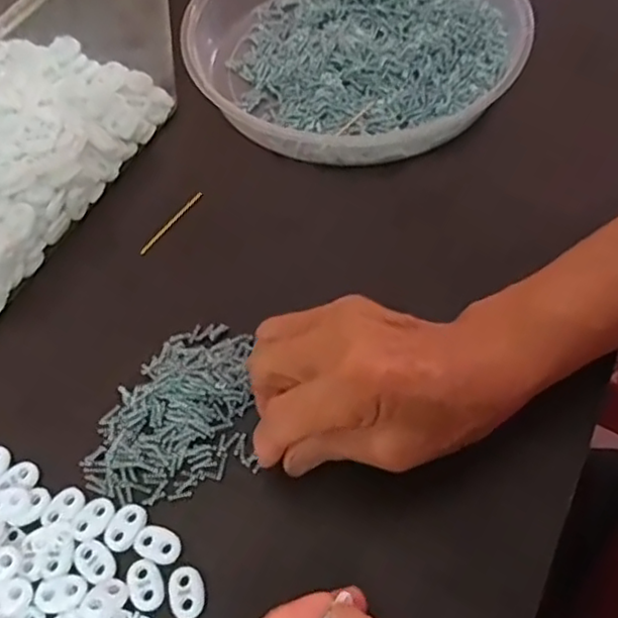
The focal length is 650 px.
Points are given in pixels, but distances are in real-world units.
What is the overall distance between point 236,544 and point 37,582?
3.58 inches

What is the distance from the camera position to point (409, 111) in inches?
17.48

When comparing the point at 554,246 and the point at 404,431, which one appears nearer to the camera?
the point at 404,431

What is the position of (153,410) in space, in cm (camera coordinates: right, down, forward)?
(-8.0, 5.3, 33.4)

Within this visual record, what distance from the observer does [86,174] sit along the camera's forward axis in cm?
41.5

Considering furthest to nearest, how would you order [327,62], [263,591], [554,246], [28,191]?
[327,62] > [554,246] > [28,191] > [263,591]

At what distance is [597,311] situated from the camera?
283 millimetres

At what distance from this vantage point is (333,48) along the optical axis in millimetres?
472

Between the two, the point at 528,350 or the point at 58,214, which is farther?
the point at 58,214

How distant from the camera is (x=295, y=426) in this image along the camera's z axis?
270 millimetres

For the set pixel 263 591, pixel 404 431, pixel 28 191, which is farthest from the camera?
pixel 28 191

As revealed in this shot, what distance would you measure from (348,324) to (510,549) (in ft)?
0.454

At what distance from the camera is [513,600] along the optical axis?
0.291m

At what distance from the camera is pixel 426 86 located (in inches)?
17.72

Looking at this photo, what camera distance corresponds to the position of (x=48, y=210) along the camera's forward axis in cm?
39.1

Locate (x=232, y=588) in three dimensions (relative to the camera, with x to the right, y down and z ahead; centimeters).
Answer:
(-3.5, 12.9, 29.5)

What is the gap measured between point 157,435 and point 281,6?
1.195 feet

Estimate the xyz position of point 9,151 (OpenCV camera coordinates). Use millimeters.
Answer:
(-183, -96, 400)

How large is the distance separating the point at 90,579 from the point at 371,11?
1.435ft

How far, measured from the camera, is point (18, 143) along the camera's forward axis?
405 mm

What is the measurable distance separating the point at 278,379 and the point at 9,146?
0.801ft

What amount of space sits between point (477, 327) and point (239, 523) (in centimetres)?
14.6

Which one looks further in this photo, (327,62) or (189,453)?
(327,62)
